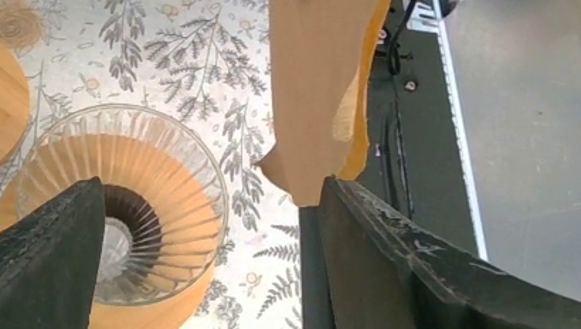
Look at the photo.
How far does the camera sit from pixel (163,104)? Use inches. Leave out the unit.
18.4
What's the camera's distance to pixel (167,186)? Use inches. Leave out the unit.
13.5
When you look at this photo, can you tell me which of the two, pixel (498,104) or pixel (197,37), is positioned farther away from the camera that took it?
pixel (498,104)
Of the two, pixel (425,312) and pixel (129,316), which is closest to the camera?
pixel (425,312)
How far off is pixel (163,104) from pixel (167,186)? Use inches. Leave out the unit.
5.6
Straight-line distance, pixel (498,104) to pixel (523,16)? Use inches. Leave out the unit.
5.2
